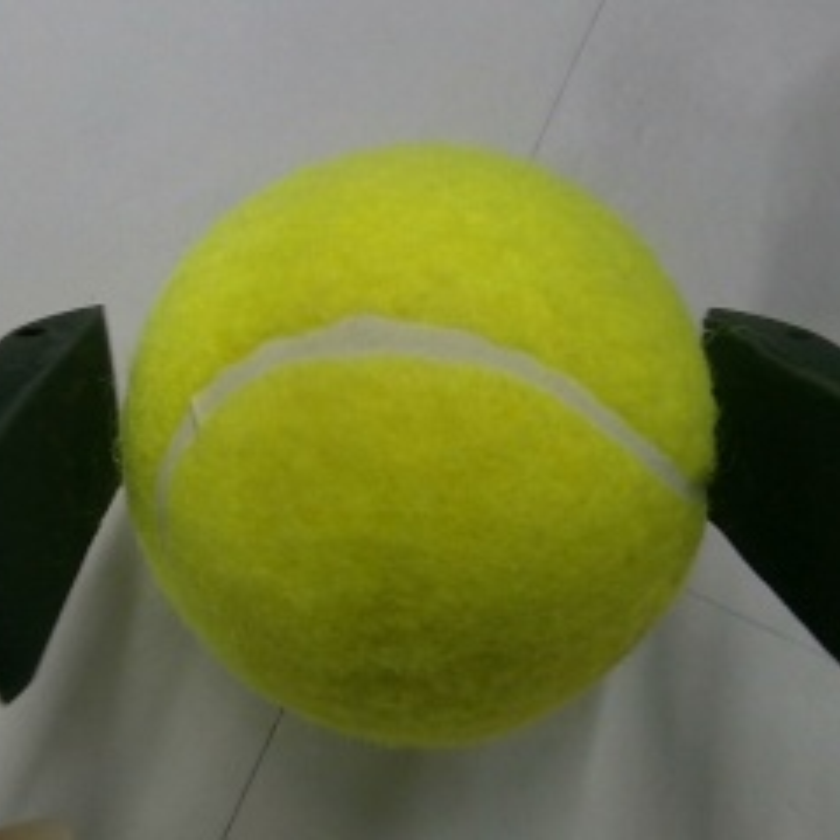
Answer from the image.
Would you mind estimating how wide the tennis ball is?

around 5.1 cm

